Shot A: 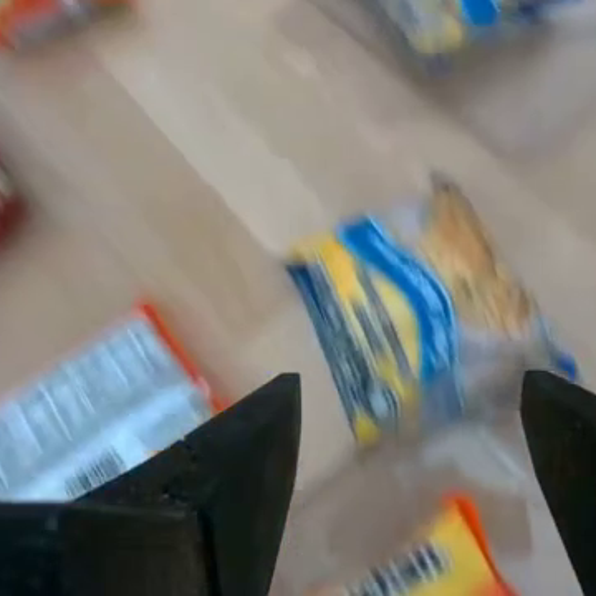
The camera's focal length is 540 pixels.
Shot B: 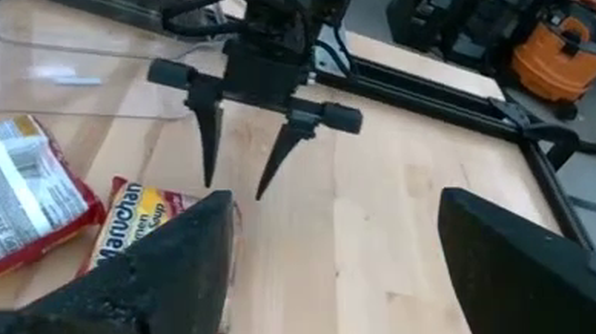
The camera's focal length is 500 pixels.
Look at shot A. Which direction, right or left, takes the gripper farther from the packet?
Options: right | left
left
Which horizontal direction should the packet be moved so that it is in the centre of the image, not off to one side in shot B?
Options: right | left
right
